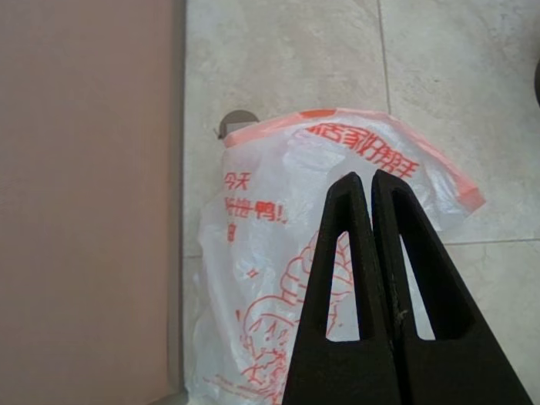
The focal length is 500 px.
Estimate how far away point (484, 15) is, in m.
0.802
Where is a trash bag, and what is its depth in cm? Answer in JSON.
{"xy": [296, 152], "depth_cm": 49.9}
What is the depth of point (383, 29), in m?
0.782
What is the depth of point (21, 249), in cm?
33.3
